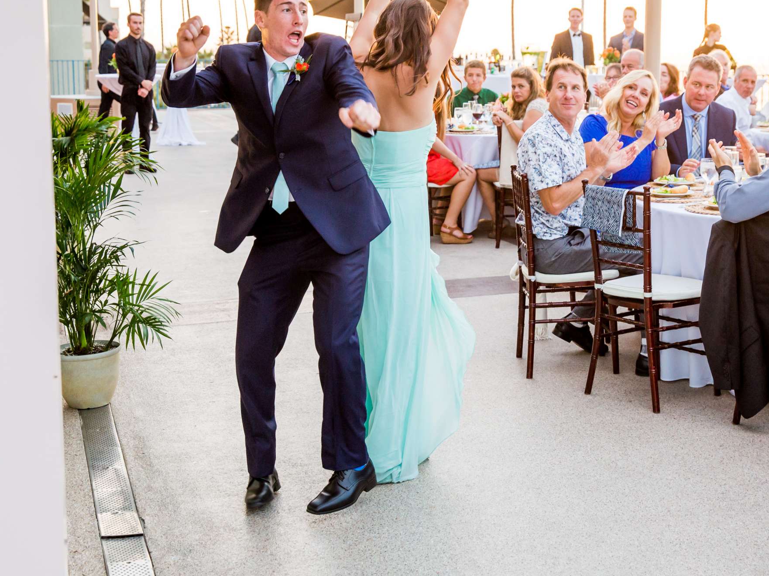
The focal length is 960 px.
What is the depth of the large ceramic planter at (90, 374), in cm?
403.5
